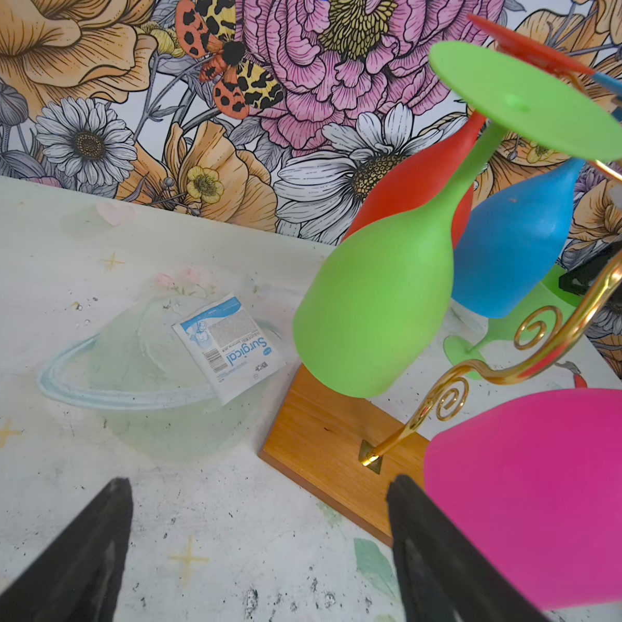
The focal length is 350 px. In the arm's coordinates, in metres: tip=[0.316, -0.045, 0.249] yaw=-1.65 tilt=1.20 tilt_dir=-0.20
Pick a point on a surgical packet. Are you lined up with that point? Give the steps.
Surgical packet: at (228, 347)
Going straight down, the gripper lands at: (167, 582)
Error right in the image ≈ 0.034 m
Error up in the image ≈ 0.212 m
Image right, in the arm's axes = (cos(yaw), sin(yaw)) = (cos(-1.65), sin(-1.65)) = (-0.079, -0.997)
Image up, in the arm's axes = (-sin(yaw), cos(yaw)) = (0.997, -0.079)
Move = error right × image right + error up × image up = 0.034 × (-0.079, -0.997) + 0.212 × (0.997, -0.079) = (0.209, -0.051) m
Goal = tip + move = (0.316, -0.045) + (0.209, -0.051) = (0.525, -0.096) m
Length of the move = √(0.209² + (-0.051)²) = 0.215 m
Lined up (within 0.02 m)? 0.215 ≥ 0.02, so no
